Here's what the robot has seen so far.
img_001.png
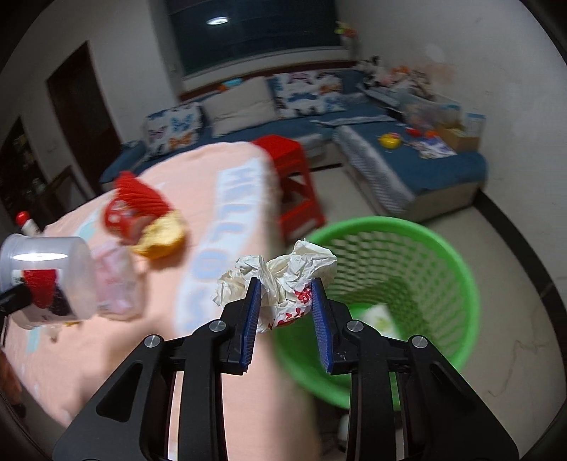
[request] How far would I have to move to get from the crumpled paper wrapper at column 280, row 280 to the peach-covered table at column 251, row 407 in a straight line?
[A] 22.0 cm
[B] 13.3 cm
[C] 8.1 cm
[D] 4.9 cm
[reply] B
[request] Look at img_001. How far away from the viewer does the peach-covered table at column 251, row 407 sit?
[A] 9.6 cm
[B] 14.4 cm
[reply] B
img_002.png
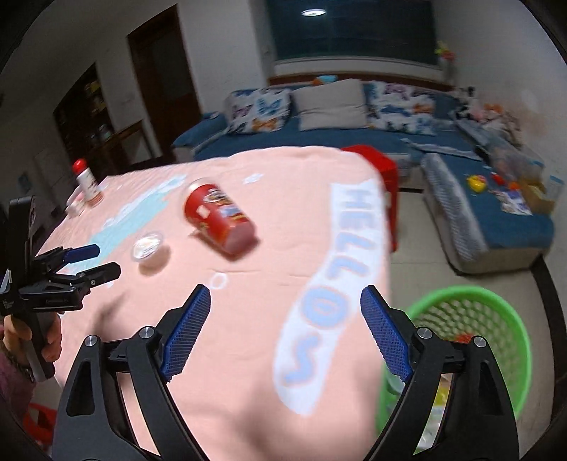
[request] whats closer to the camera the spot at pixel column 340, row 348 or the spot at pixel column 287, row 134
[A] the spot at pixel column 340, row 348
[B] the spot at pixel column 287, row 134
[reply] A
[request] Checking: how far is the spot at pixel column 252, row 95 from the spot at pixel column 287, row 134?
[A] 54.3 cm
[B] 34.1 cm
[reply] A
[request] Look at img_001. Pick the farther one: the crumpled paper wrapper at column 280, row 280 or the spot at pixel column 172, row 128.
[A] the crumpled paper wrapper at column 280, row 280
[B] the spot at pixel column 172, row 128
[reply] B
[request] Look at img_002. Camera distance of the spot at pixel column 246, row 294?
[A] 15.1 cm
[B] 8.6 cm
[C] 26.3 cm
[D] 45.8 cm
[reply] C
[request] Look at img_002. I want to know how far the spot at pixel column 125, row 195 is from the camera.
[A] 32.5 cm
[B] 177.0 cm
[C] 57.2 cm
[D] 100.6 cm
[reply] C
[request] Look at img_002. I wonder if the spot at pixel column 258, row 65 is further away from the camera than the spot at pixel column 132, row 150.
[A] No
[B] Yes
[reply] A
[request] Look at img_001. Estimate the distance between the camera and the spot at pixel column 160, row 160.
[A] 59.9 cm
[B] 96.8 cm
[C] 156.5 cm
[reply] C
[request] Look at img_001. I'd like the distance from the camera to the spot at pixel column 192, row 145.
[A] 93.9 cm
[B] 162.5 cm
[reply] B
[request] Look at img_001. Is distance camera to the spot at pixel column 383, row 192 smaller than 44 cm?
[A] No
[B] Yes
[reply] A
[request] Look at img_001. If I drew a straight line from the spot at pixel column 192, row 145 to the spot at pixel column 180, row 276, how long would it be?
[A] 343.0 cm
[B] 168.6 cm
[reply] B
